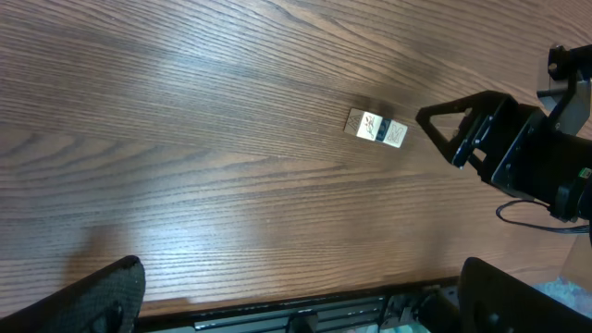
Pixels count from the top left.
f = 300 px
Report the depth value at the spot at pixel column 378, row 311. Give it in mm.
500 mm.

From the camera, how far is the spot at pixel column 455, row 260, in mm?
575 mm.

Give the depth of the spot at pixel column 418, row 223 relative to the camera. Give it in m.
0.496 m.

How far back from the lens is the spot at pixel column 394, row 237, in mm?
482 mm.

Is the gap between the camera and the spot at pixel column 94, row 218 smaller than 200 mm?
Nope.

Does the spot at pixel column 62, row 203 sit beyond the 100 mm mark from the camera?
Yep.

